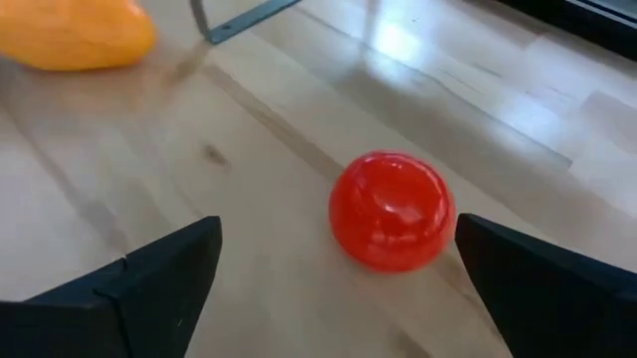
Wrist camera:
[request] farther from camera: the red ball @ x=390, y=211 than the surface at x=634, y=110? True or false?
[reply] false
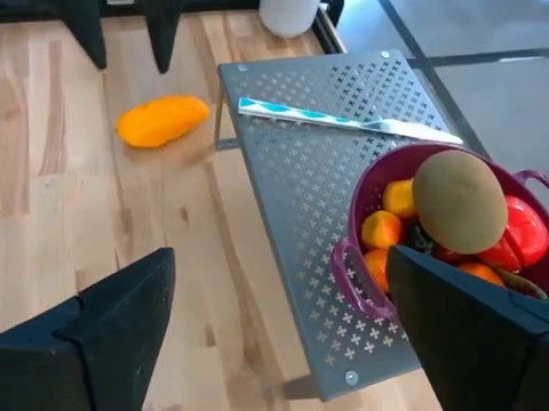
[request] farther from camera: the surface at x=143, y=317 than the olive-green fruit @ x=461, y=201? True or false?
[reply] false
